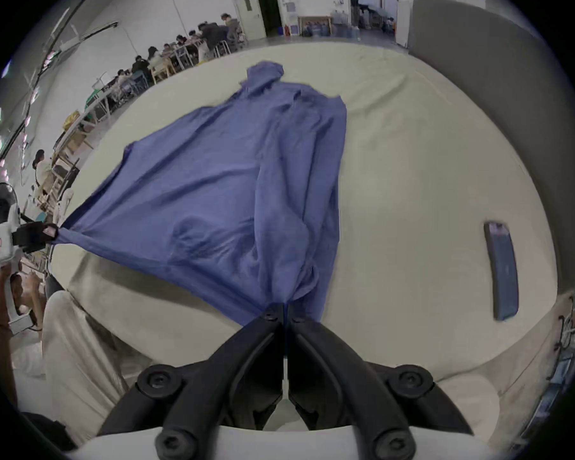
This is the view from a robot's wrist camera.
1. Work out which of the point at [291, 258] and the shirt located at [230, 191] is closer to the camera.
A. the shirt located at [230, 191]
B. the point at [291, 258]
B
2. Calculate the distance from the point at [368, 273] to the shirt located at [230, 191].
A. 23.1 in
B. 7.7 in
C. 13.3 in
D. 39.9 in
B
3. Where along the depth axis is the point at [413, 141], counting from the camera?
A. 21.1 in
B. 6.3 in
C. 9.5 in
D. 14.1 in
C
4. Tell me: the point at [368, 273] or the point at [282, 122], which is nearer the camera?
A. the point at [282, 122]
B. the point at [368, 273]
B
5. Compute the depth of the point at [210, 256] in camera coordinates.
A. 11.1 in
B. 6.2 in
B
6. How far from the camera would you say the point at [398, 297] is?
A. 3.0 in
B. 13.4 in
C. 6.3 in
C
